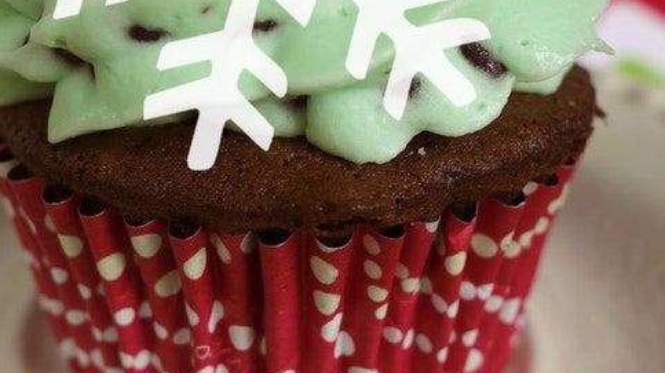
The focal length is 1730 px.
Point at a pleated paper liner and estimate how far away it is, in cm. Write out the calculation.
Position in the image: (280, 326)
Edge pixels: (44, 310), (507, 343)
Span in pixels = √((507 − 44)² + (343 − 310)²) = 464 px
Actual span ≈ 5.3 cm
Distance from the camera = focal length × actual span / span in pixels = 1730 × 5.3 / 464 = 19.8 cm
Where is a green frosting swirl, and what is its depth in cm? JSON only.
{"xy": [321, 102], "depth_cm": 17.9}
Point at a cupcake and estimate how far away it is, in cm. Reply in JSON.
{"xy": [277, 77], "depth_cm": 17.7}
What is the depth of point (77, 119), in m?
0.184
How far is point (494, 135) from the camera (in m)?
0.186
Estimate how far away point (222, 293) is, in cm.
19.1
